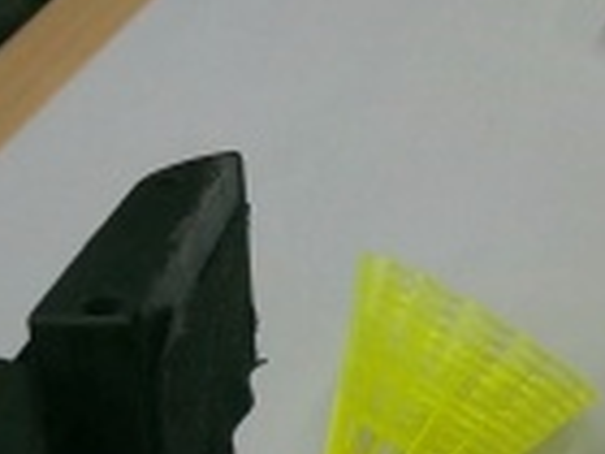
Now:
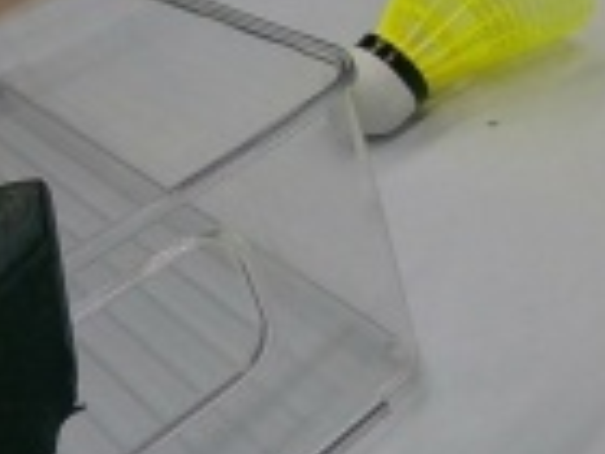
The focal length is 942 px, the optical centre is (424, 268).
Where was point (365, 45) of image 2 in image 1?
out of view
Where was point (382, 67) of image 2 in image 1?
out of view
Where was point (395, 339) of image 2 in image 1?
out of view
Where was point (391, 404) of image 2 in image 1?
out of view
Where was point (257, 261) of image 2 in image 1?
out of view
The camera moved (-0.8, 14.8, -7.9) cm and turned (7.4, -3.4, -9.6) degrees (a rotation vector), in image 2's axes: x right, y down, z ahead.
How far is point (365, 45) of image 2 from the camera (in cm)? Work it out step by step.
In image 1: out of view, so can't triangulate
Depth ≈ 28.0 cm
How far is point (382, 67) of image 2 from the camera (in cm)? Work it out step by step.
In image 1: out of view, so can't triangulate
Depth ≈ 27.7 cm
